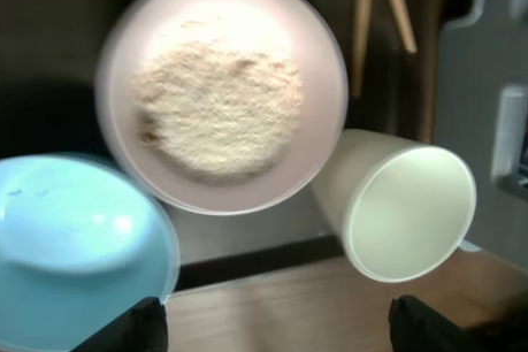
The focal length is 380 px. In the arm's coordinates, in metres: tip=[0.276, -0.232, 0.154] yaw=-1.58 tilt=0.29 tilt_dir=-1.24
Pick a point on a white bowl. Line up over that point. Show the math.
White bowl: at (159, 9)
Spot straight below the gripper: (209, 160)
Offset right in the picture ≈ -0.021 m
Offset up in the picture ≈ 0.079 m
Picture right, in the arm's axes = (cos(yaw), sin(yaw)) = (cos(-1.58), sin(-1.58)) = (-0.009, -1.000)
Picture up, in the arm's axes = (-sin(yaw), cos(yaw)) = (1.000, -0.009)
Move = offset right × picture right + offset up × picture up = -0.021 × (-0.009, -1.000) + 0.079 × (1.000, -0.009) = (0.079, 0.020) m
Goal = tip + move = (0.276, -0.232) + (0.079, 0.020) = (0.355, -0.212) m
Length of the move = √(0.079² + 0.020²) = 0.081 m
Lined up before moving (within 0.02 m)? 0.081 ≥ 0.02, so no
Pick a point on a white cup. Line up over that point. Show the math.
White cup: at (414, 182)
Spot straight below the gripper: (209, 160)
Offset right in the picture ≈ 0.118 m
Offset up in the picture ≈ -0.013 m
Picture right, in the arm's axes = (cos(yaw), sin(yaw)) = (cos(-1.58), sin(-1.58)) = (-0.009, -1.000)
Picture up, in the arm's axes = (-sin(yaw), cos(yaw)) = (1.000, -0.009)
Move = offset right × picture right + offset up × picture up = 0.118 × (-0.009, -1.000) + (-0.013) × (1.000, -0.009) = (-0.014, -0.118) m
Goal = tip + move = (0.276, -0.232) + (-0.014, -0.118) = (0.262, -0.350) m
Length of the move = √((-0.014)² + (-0.118)²) = 0.119 m
Lined up before moving (within 0.02 m)? 0.119 ≥ 0.02, so no
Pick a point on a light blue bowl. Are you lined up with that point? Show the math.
Light blue bowl: at (44, 242)
Spot straight below the gripper: (209, 160)
Offset right in the picture ≈ -0.104 m
Offset up in the picture ≈ -0.053 m
Picture right, in the arm's axes = (cos(yaw), sin(yaw)) = (cos(-1.58), sin(-1.58)) = (-0.009, -1.000)
Picture up, in the arm's axes = (-sin(yaw), cos(yaw)) = (1.000, -0.009)
Move = offset right × picture right + offset up × picture up = -0.104 × (-0.009, -1.000) + (-0.053) × (1.000, -0.009) = (-0.052, 0.104) m
Goal = tip + move = (0.276, -0.232) + (-0.052, 0.104) = (0.224, -0.128) m
Length of the move = √((-0.052)² + 0.104²) = 0.116 m
Lined up (within 0.02 m)? 0.116 ≥ 0.02, so no
